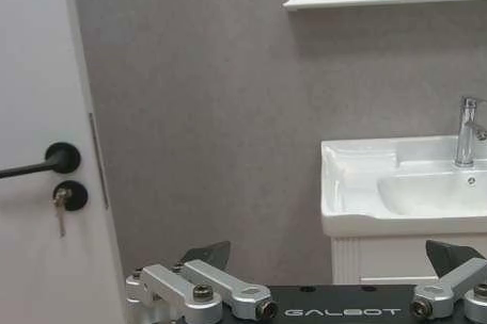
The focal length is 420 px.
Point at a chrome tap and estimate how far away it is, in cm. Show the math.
Position in the image: (470, 128)
Edges: (470, 166), (476, 99)
Apparent span = sqrt((476 - 470)^2 + (166 - 99)^2) = 67 px
Actual span: about 19.0 cm
Distance from the camera = focal length * actual span / apparent span = 420 * 19.0 / 67 = 119.1 cm
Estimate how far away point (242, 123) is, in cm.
122.5
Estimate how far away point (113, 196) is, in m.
1.278
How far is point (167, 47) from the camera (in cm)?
117.5
